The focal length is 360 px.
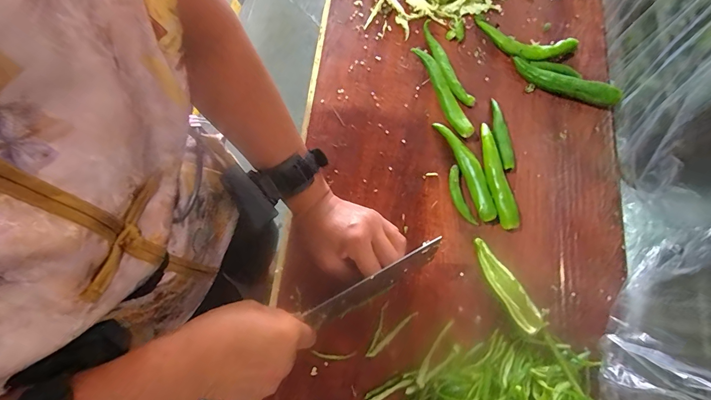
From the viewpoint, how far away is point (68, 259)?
194 mm

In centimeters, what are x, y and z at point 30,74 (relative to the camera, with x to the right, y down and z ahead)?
(-14.9, -5.7, 16.9)

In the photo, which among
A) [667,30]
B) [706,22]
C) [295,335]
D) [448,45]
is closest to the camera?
[295,335]

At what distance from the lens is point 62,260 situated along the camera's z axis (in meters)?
0.192

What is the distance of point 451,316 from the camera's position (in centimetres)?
39.8

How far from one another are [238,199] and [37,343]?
19.9 centimetres

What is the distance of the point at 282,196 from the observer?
0.384 m

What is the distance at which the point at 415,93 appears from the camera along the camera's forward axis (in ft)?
1.574

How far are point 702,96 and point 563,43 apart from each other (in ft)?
0.671

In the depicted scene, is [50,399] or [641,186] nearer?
[50,399]

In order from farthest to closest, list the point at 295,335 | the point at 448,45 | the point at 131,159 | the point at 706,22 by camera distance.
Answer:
the point at 448,45 > the point at 706,22 > the point at 295,335 > the point at 131,159

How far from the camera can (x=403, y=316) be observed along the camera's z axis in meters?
0.399

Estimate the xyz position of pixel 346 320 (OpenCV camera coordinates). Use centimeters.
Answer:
(-0.9, 13.6, 40.3)

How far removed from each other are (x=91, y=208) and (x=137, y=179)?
33mm

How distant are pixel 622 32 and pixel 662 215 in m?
0.243

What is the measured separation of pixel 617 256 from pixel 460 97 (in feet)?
0.877

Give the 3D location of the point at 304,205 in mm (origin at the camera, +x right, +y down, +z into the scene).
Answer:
(-54, 6, 388)

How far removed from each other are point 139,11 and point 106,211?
0.381 feet

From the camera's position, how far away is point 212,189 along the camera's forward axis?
39.7 cm

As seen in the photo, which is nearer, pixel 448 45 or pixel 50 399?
pixel 50 399

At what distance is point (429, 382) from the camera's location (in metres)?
0.371

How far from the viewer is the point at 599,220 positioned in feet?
1.401

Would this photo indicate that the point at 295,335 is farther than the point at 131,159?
Yes
